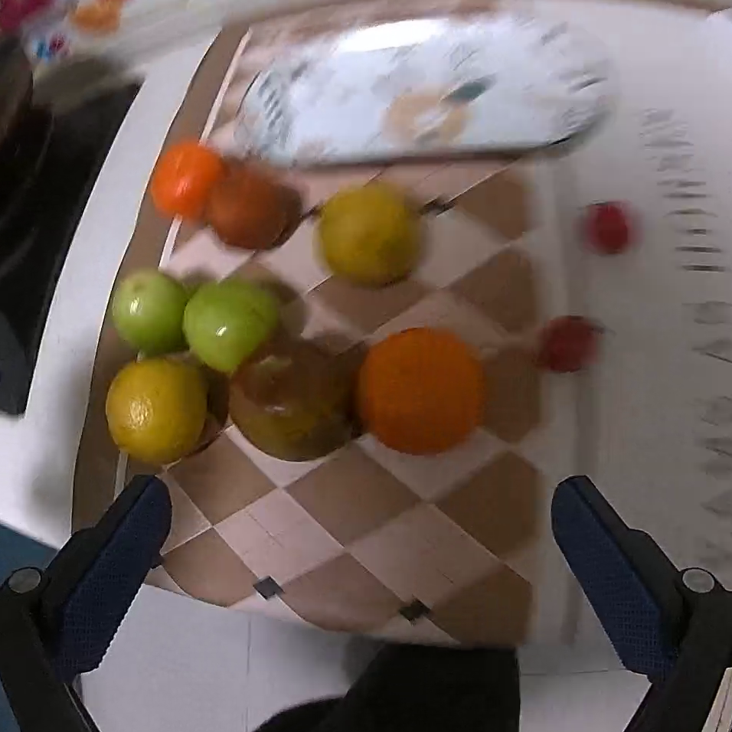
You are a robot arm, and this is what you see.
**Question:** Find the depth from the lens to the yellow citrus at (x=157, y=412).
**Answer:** roughly 23.0 centimetres

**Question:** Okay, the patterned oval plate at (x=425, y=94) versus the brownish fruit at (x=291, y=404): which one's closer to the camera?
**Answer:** the brownish fruit

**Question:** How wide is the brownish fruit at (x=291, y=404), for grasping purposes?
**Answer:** roughly 5.9 centimetres

